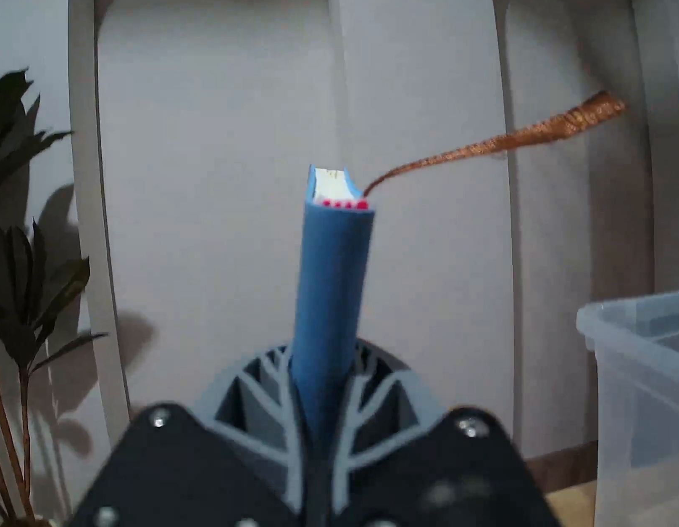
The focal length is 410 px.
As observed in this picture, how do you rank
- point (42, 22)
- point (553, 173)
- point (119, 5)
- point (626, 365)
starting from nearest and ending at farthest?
point (626, 365) < point (42, 22) < point (119, 5) < point (553, 173)

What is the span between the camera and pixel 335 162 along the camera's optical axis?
1.342 metres

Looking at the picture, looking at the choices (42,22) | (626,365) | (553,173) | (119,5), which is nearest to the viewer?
(626,365)

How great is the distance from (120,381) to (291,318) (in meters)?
0.602

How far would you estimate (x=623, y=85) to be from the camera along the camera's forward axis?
1.494 m

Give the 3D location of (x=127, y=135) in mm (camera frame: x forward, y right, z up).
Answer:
(1235, -688, 408)

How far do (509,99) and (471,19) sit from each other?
1.208 ft

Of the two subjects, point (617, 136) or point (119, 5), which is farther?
point (617, 136)

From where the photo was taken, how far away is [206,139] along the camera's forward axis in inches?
50.14

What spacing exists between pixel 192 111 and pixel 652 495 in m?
1.383

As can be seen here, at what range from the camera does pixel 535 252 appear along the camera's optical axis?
1.520 meters

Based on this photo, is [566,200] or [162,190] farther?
[566,200]

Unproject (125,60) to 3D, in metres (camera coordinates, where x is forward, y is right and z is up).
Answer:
(1.198, -0.701, 0.657)

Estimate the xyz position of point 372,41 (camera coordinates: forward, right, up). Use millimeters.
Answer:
(1139, 105, 652)

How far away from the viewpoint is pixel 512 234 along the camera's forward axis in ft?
4.914

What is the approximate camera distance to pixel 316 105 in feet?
4.296

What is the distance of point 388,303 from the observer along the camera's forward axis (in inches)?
49.91

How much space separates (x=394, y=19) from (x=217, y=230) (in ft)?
2.824

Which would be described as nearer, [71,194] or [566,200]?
[71,194]

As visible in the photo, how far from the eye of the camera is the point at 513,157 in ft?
4.785

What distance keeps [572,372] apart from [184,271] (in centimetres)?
152.7

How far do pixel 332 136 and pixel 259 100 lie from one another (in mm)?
269

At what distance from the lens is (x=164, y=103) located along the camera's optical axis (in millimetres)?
1238
